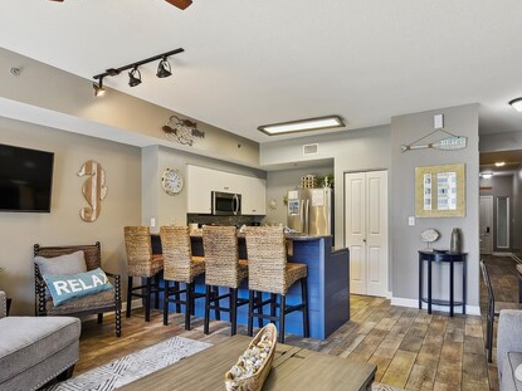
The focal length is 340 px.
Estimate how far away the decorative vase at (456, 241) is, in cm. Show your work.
Edge pixels: (456, 227), (455, 252)
Physical size ≈ 31.4 cm
Size in the image = sqrt((456 - 455)^2 + (252 - 227)^2) = 25 px
Depth = focal length * physical size / size in the image = 340 * 31.4 / 25 = 427.0 cm
